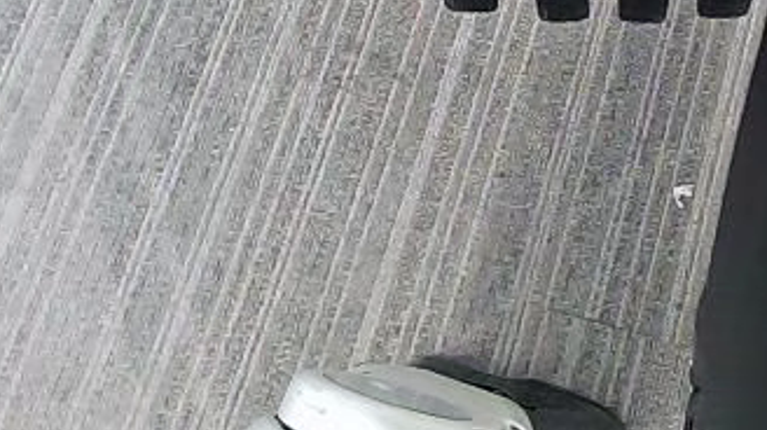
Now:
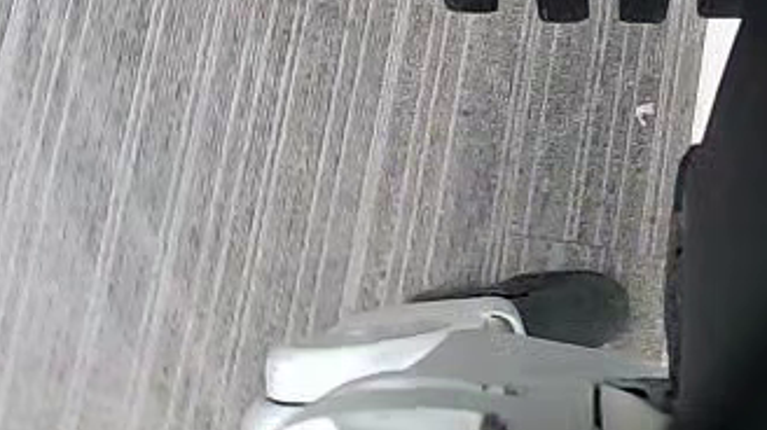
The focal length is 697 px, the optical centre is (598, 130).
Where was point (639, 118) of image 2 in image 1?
[676, 198]
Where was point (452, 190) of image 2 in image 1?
[478, 251]
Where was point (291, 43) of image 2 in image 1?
[340, 89]
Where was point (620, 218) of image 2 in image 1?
[646, 300]
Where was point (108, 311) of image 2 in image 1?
[122, 336]
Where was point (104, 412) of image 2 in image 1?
out of view
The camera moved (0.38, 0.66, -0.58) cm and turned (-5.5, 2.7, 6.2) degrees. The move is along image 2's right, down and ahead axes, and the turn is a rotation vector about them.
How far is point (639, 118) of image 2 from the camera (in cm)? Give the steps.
In image 1: (676, 198)
Lens distortion: small
With the camera's turn undone = (676, 198) rotated by (5.5, -2.7, -6.2) degrees = (646, 124)
Disparity in x = 646 - 639 = 7 px, too small to triangulate
Depth by eye ~ 63.8 cm
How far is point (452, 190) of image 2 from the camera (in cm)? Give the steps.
In image 1: (478, 251)
Lens distortion: small
With the camera's turn undone = (478, 251) rotated by (5.5, -2.7, -6.2) degrees = (456, 198)
Disparity in y = 198 - 190 = 8 px, too small to triangulate
Depth by eye ~ 61.3 cm
